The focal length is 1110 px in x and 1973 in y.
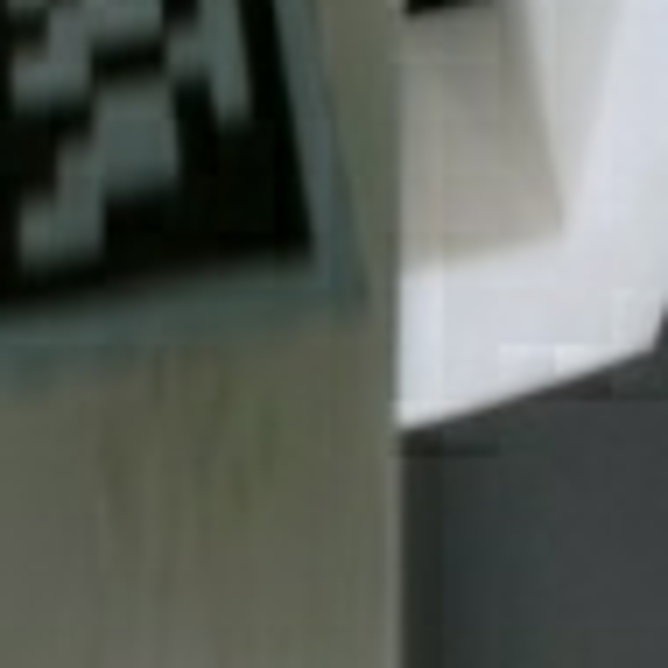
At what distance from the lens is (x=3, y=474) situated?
5.9 centimetres

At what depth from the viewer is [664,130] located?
0.154 m

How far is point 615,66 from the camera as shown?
0.479 feet

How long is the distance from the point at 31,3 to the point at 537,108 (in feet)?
0.348

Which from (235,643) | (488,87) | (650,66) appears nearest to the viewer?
(235,643)

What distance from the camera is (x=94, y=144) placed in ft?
0.222

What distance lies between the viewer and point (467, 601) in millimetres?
258

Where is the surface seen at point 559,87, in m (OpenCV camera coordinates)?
(0.031, -0.019, 0.158)

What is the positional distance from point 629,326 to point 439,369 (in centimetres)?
3.0

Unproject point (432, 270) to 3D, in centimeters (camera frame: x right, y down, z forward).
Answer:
(1.4, -0.5, 15.6)

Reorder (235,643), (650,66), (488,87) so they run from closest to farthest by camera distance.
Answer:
(235,643), (650,66), (488,87)

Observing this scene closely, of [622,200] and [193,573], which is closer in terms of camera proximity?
[193,573]

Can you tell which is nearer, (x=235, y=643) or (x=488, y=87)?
(x=235, y=643)

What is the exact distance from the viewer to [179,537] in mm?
58

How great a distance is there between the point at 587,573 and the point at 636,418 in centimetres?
3.2

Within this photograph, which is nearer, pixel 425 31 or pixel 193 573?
pixel 193 573

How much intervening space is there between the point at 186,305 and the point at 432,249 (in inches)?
3.79

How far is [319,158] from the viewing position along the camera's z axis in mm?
68

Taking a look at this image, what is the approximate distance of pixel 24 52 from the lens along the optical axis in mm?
70

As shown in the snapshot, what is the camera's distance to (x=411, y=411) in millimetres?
169

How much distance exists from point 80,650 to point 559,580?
0.219 meters

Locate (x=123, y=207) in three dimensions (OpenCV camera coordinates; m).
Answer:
(-0.013, -0.004, 0.066)
